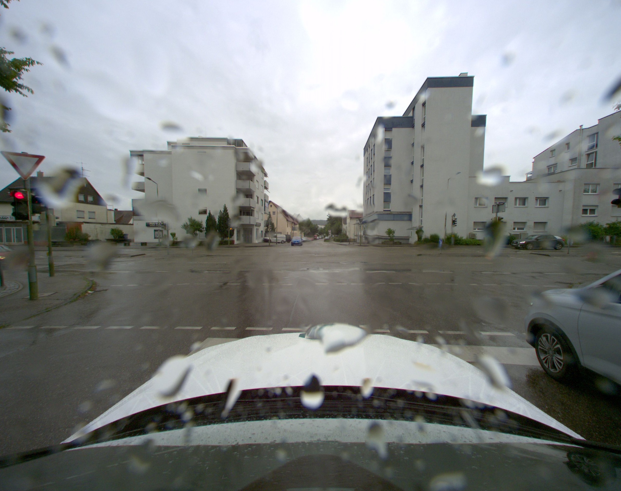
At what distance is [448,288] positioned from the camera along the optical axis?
314 inches

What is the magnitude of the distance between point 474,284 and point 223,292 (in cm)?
903

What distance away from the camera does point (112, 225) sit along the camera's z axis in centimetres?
4027

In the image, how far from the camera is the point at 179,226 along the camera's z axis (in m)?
35.3

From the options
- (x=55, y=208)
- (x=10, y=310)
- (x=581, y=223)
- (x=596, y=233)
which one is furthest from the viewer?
(x=55, y=208)

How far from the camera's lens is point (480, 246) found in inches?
1053

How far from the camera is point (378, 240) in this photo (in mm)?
37377

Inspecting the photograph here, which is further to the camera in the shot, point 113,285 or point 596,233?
point 596,233

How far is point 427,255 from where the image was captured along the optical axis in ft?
63.5

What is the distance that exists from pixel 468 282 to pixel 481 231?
28.0 meters

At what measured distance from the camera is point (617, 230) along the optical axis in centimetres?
2769

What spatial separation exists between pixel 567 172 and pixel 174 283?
45.8 metres

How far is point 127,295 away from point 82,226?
40.1 meters

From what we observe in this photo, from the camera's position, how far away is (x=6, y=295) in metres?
7.44

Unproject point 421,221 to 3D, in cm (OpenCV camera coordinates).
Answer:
(1515, -314, 3312)

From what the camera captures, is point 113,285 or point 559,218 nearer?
point 113,285

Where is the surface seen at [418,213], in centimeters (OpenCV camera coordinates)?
(1493, -429, 3332)

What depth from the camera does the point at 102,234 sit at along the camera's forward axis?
38276 mm

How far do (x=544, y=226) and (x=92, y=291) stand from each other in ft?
150

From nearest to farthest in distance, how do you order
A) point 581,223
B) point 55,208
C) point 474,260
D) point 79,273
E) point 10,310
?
point 10,310 < point 79,273 < point 474,260 < point 581,223 < point 55,208

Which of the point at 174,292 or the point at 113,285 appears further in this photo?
the point at 113,285

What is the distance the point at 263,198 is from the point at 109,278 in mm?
38388

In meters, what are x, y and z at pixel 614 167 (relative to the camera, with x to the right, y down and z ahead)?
(40.66, -10.30, 31.52)
